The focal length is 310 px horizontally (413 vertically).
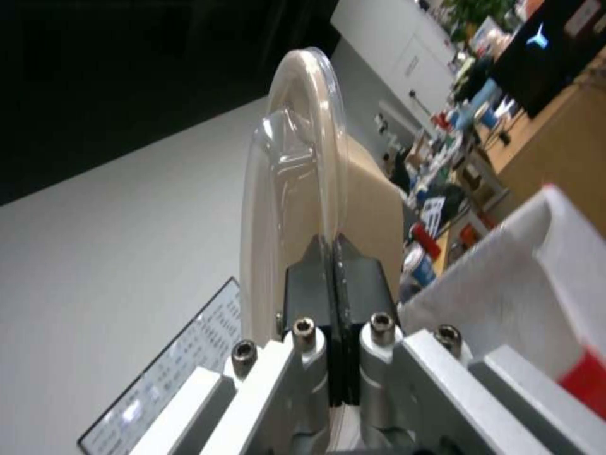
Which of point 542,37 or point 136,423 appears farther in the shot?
point 136,423

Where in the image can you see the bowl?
[372,190]

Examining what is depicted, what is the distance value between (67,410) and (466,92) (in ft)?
11.80

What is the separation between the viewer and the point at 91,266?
8.351 ft

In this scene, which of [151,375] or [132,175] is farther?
[132,175]

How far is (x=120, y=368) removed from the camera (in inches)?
89.62

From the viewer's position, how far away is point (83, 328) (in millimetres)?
2294

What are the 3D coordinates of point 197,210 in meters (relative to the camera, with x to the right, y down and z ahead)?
(-1.132, -0.159, 3.378)

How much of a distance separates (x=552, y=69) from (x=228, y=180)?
125.74 inches

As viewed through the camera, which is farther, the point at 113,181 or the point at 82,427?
the point at 113,181

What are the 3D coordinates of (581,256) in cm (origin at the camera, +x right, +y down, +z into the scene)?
(21.5, 1.5, 23.6)

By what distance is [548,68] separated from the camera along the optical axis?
54.26 inches

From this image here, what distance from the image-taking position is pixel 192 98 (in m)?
3.78

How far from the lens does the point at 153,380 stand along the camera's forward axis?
7.659 feet

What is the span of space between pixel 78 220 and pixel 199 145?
1583 millimetres

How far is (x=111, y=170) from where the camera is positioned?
10.092 ft

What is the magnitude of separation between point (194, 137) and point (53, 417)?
265.8 centimetres

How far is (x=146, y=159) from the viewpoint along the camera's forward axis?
337.9 centimetres
